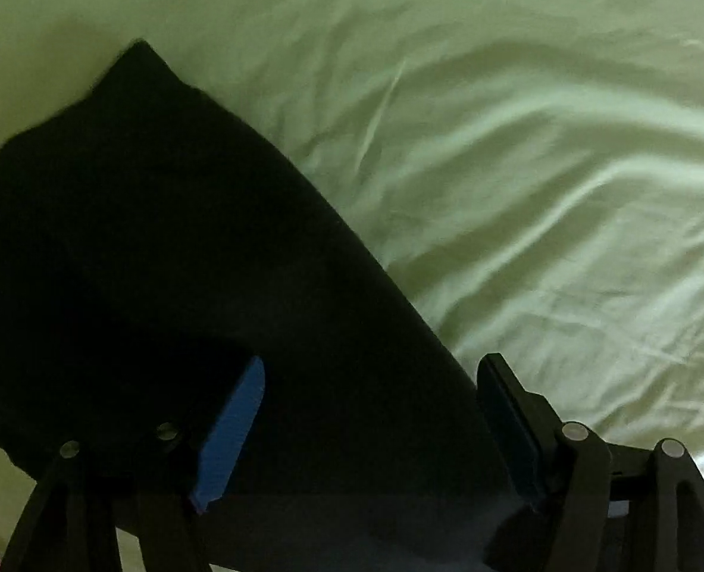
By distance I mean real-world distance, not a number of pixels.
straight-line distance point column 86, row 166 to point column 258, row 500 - 161 millimetres
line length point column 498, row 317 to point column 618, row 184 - 95 millimetres
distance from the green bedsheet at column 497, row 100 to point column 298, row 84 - 81 millimetres
